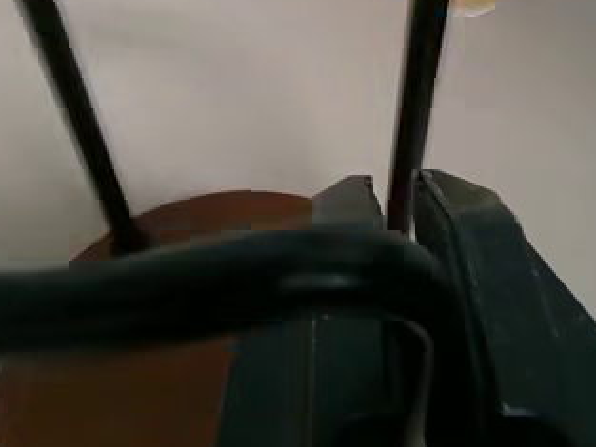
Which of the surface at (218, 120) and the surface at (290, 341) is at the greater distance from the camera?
The surface at (218, 120)
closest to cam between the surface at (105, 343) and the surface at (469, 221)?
The surface at (105, 343)
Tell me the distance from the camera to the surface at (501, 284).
7.0 cm
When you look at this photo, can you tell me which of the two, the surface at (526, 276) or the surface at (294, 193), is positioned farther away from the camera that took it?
The surface at (294, 193)
